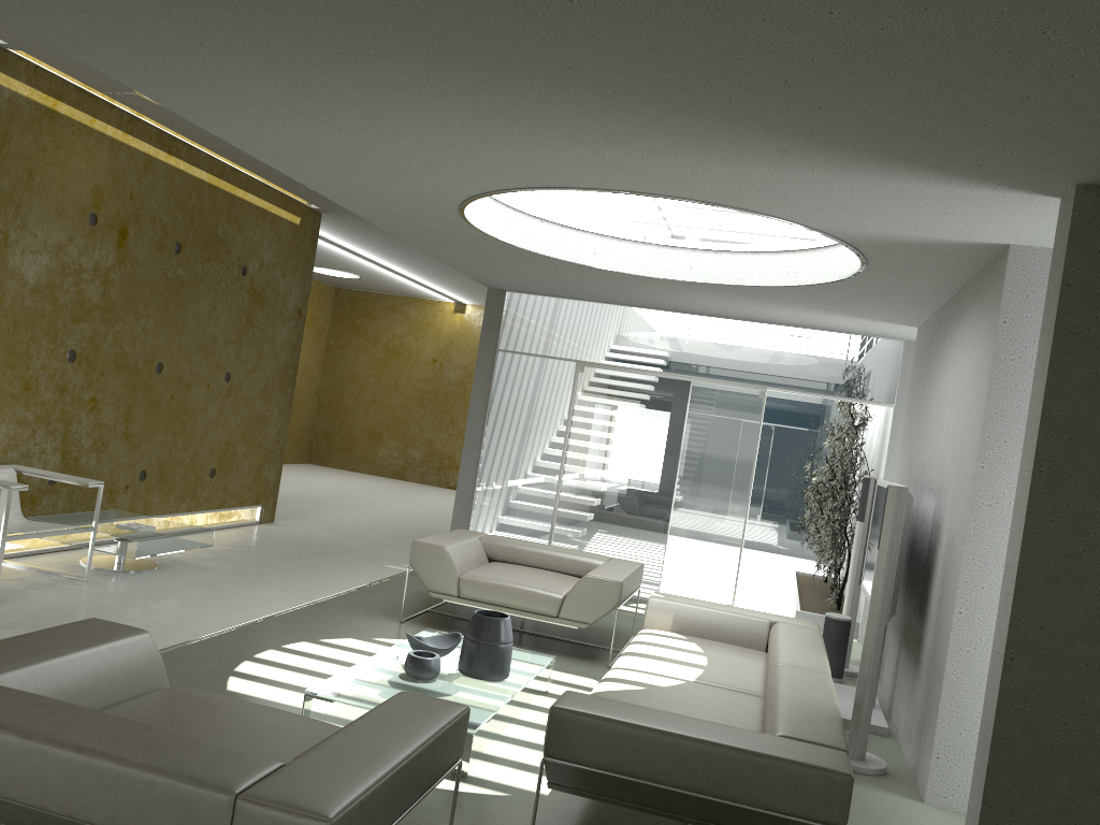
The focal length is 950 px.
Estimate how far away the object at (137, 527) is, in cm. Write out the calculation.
Edge pixels: (114, 525), (156, 528)
True size ≈ 30.1 cm
Size in the image = √((156 − 114)² + (528 − 525)²) = 42 px
Depth = focal length × true size / size in the image = 950 × 30.1 / 42 = 680.8 cm
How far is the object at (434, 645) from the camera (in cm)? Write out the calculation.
Edge pixels: (407, 639), (462, 637)
True size ≈ 29.5 cm
Size in the image = √((462 − 407)² + (639 − 637)²) = 55 px
Depth = focal length × true size / size in the image = 950 × 29.5 / 55 = 509.5 cm
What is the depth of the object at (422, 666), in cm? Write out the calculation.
Edge pixels: (403, 665), (440, 665)
True size ≈ 18.2 cm
Size in the image = 440 − 403 = 37 px
Depth = focal length × true size / size in the image = 950 × 18.2 / 37 = 467.3 cm
